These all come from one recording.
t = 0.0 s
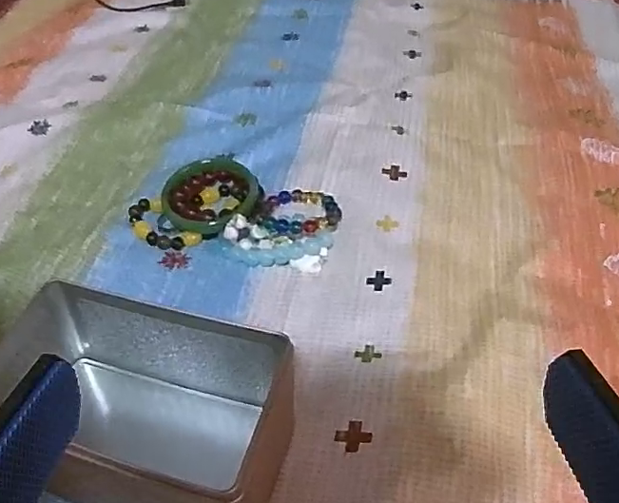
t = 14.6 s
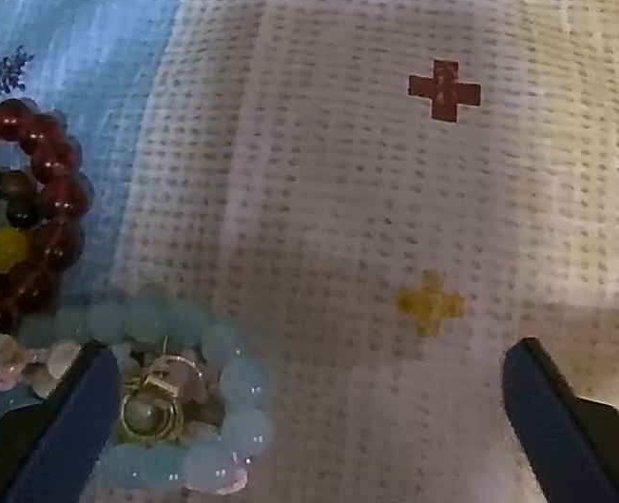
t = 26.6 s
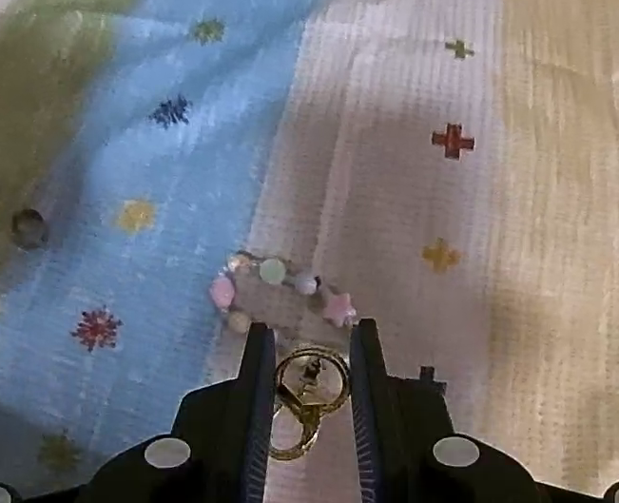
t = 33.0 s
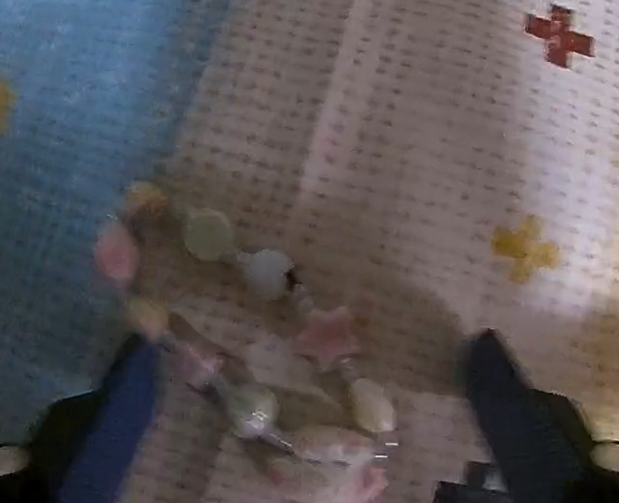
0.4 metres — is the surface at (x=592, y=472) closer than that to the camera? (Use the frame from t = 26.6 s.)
yes

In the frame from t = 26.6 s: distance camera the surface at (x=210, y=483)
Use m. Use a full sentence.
The camera is separated from the surface at (x=210, y=483) by 0.078 metres.

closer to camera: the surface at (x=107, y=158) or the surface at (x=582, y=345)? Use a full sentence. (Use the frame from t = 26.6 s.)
Of the surface at (x=107, y=158) and the surface at (x=582, y=345), the lower depth value goes to the surface at (x=582, y=345).

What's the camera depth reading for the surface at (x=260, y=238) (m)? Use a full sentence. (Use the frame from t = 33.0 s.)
Measured from the camera, the surface at (x=260, y=238) is 0.125 metres away.

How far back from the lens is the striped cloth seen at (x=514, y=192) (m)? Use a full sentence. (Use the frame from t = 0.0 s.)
The striped cloth seen at (x=514, y=192) has a depth from the camera of 0.444 metres.

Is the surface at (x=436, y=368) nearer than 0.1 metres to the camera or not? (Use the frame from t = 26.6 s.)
no

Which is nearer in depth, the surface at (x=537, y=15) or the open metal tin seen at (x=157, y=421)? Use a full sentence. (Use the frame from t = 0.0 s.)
In the comparison between the surface at (x=537, y=15) and the open metal tin seen at (x=157, y=421), the closer to the camera is the open metal tin seen at (x=157, y=421).

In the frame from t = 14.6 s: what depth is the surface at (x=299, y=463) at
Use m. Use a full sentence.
The distance between the lens and the surface at (x=299, y=463) is 0.132 metres.

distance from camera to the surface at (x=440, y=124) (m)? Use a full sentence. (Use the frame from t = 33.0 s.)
The camera sees the surface at (x=440, y=124) at a depth of 0.130 metres.

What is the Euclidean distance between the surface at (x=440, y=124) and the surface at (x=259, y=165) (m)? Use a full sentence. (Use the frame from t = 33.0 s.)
The straight-line distance between the surface at (x=440, y=124) and the surface at (x=259, y=165) is 0.043 metres.

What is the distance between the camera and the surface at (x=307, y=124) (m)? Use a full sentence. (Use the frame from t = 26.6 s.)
From the lens, the surface at (x=307, y=124) is about 0.278 metres away.

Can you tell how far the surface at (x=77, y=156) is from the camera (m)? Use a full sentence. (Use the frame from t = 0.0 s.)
Along the camera's viewing axis, the surface at (x=77, y=156) is 0.478 metres out.

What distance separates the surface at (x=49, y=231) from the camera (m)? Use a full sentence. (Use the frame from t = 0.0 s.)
Relative to the camera, the surface at (x=49, y=231) sits at a depth of 0.414 metres.

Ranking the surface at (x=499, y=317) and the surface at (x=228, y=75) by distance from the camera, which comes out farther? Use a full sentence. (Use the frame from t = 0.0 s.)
For the surface at (x=499, y=317) versus the surface at (x=228, y=75), the deeper object is the surface at (x=228, y=75).

